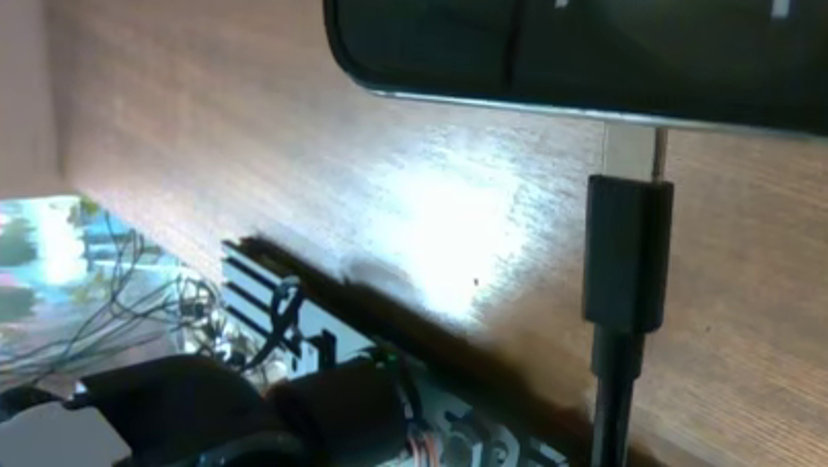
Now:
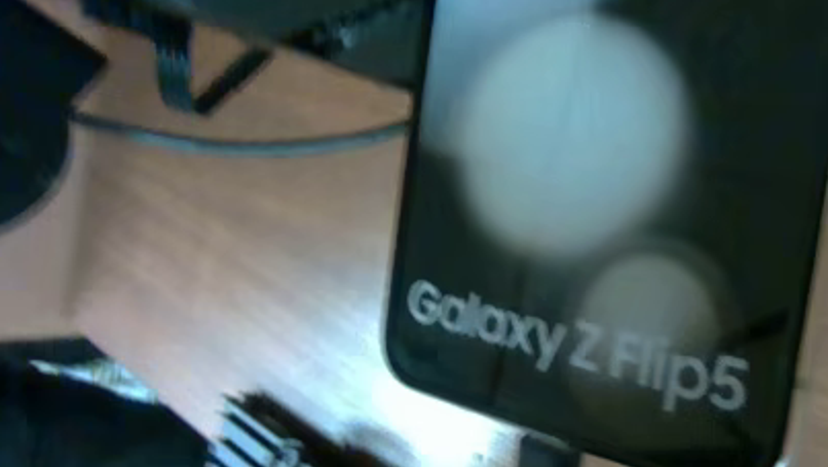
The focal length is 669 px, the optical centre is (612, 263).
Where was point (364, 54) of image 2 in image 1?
moved
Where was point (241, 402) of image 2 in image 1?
[238, 245]
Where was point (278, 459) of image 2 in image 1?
[279, 297]
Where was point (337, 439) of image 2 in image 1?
[337, 275]
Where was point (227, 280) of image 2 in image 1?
[205, 121]
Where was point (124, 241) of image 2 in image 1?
[98, 90]
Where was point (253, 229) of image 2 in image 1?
[222, 62]
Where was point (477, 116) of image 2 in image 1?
out of view
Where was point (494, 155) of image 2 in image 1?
out of view
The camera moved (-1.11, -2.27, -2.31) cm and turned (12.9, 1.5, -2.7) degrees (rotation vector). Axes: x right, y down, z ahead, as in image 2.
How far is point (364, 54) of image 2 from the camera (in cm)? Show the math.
Match in image 1: it moved, so can't triangulate
Estimated depth ≈ 13.3 cm
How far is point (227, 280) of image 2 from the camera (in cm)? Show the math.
Match in image 1: (205, 121)
Lens distortion: small
Corrected for the turn = (205, 121) rotated by (-12.9, -1.5, 2.7) degrees = (195, 253)
Shift in x = 195 − 227 = -32 px
Pixels from centre = 195 − 612 = -417 px
Depth = (focal length × move right − pixels from centre × move ahead) / shift = (669 × (-1.11) − (-417) × (-2.31)) / (-32) = (-742.59 − 963.27) / (-32) = -1705.86 / (-32) = 53.3 cm
